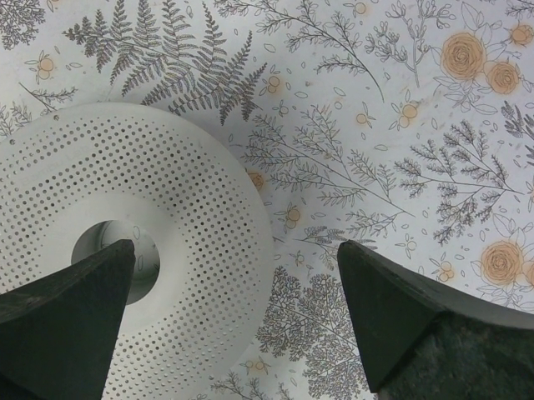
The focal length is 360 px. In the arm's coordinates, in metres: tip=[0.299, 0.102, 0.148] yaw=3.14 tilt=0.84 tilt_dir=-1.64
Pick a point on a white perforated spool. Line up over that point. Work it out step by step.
White perforated spool: pixel (108, 162)
Spot straight below the gripper: (229, 228)
Gap right in the picture ~ -0.073 m
Gap up in the picture ~ 0.042 m
Picture right, in the arm's axes = (cos(yaw), sin(yaw)) = (cos(3.14), sin(3.14)) = (-1.000, 0.002)
Picture up, in the arm's axes = (-sin(yaw), cos(yaw)) = (-0.002, -1.000)
Move = gap right * picture right + gap up * picture up = -0.073 * (-1.000, 0.002) + 0.042 * (-0.002, -1.000) = (0.073, -0.042) m
Goal = tip + move = (0.299, 0.102) + (0.073, -0.042) = (0.372, 0.060) m
Distance to move = sqrt(0.073**2 + (-0.042)**2) = 0.084 m
Lined up to begin with (within 0.02 m)? 0.084 >= 0.02, so no
